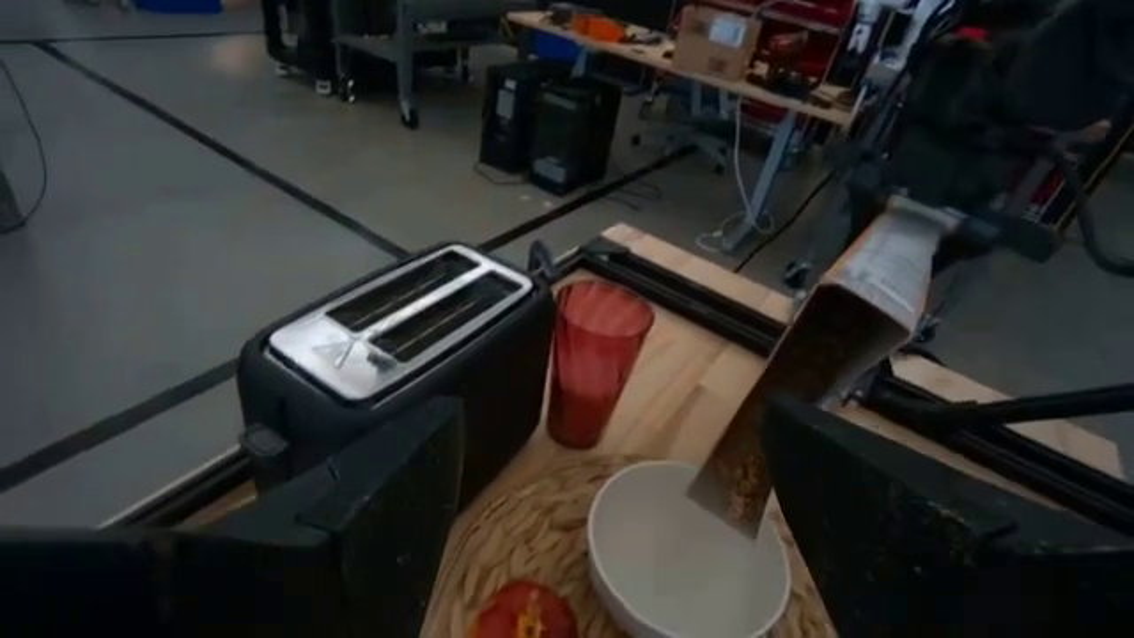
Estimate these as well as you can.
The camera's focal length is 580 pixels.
Q1. Check whether the red cup near (x=605, y=318) measures more than 9 cm from side to side. True or false?
A1. False.

Q2. Of the toaster near (x=434, y=328) and the red cup near (x=605, y=318), which is a longer way from the camera?
A2. The red cup.

Q3. how long the red cup near (x=605, y=318) is?
A3. Approx. 17 cm.

Q4. What's the range from the camera to the bowl near (x=691, y=582)?
A4. Approx. 46 cm.

